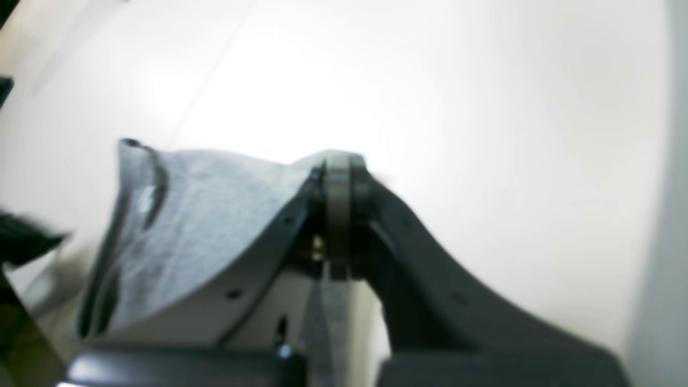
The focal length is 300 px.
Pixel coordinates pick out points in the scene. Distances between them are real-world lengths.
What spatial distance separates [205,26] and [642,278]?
50.8cm

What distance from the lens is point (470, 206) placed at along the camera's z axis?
0.208 m

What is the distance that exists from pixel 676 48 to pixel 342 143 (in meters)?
0.245

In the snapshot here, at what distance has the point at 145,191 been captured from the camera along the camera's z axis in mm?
308

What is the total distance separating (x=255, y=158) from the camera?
284 mm

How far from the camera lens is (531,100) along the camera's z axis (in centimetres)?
21.9

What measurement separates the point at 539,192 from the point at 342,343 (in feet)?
0.545

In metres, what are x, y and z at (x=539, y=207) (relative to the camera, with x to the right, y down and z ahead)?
(0.129, 0.009, 0.193)

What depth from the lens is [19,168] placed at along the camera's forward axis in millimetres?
435

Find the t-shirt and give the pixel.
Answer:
[215, 215]

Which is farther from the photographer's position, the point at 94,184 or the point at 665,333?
the point at 94,184

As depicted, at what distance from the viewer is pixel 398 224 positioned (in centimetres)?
8.1

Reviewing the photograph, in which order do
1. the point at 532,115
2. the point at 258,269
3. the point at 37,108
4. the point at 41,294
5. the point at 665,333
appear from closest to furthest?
1. the point at 258,269
2. the point at 665,333
3. the point at 532,115
4. the point at 41,294
5. the point at 37,108

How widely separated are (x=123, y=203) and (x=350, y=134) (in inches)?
10.31

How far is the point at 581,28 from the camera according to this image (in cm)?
22.4

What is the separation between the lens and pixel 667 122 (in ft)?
0.608

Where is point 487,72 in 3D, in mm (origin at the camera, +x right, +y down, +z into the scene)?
(116, -99, 238)
